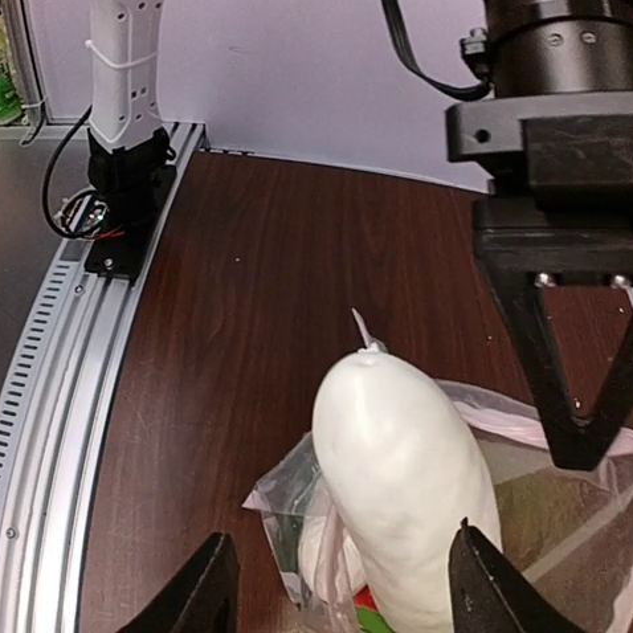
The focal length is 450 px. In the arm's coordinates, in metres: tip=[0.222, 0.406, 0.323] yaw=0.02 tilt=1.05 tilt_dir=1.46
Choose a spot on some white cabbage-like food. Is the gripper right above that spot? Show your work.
White cabbage-like food: pixel (404, 468)
Where the gripper would land: (270, 580)
Error right in the picture ≈ 0.017 m
Error up in the picture ≈ 0.024 m
Picture right, in the arm's axes = (cos(yaw), sin(yaw)) = (cos(0.02), sin(0.02)) = (1.000, 0.020)
Picture up, in the arm's axes = (-sin(yaw), cos(yaw)) = (-0.020, 1.000)
Move = error right * picture right + error up * picture up = 0.017 * (1.000, 0.020) + 0.024 * (-0.020, 1.000) = (0.017, 0.024) m
Goal = tip + move = (0.222, 0.406) + (0.017, 0.024) = (0.239, 0.430) m
Length of the move = sqrt(0.017^2 + 0.024^2) = 0.029 m
Lined up (within 0.02 m)? 0.029 >= 0.02, so no
